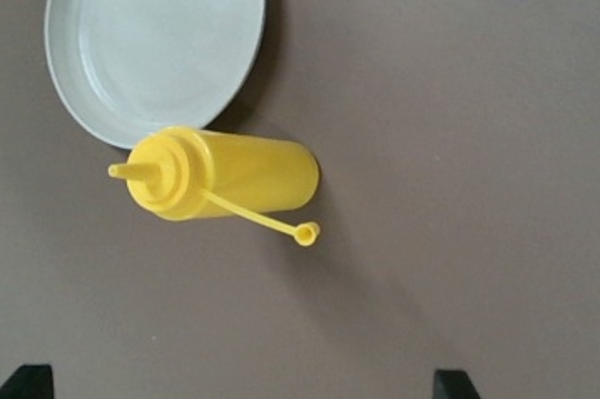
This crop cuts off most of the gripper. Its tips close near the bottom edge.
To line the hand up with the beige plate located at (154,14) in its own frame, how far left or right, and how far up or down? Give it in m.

0.090 metres left / 0.123 metres up

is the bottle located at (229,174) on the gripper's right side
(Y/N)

N

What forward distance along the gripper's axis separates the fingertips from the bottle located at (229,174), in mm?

167 millimetres

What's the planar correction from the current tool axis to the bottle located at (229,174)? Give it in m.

0.019 metres left / 0.027 metres up

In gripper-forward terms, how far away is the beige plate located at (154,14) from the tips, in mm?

347 millimetres

